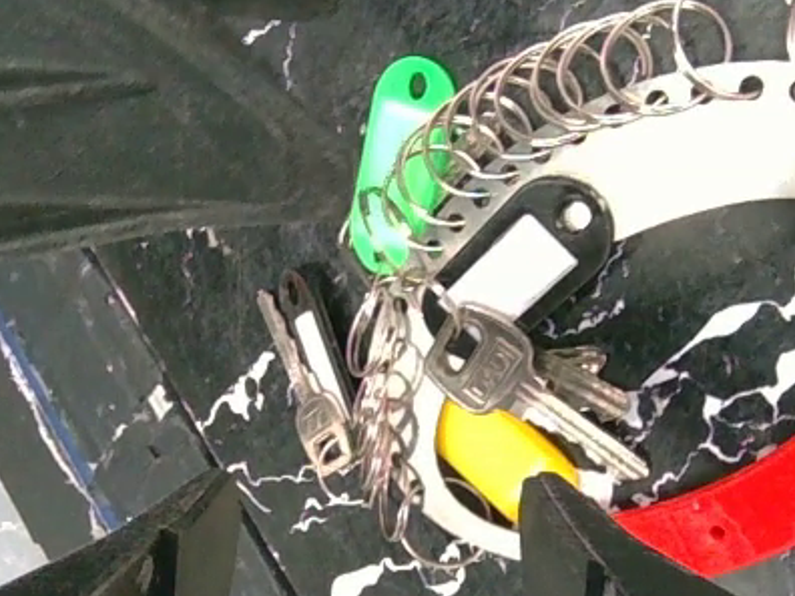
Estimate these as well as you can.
**Question:** Reading the image line by line, starting at the top like a page of text, which of the white tag at (526, 261) or the yellow key at (490, 446) comes later?
**Answer:** the yellow key

**Question:** Does the white tag at (526, 261) come after or before the image centre in a right-to-left scan?
**Answer:** before

**Question:** A scan reads the image's pixels row by row starting from the bottom. Which does it reach first, the green key at (414, 87) or the white tag at (526, 261)?
**Answer:** the white tag

**Question:** With the least rotation, the arm should get the white tag at (526, 261) off the edge of the image. Should the camera yaw left or right?
**Answer:** left

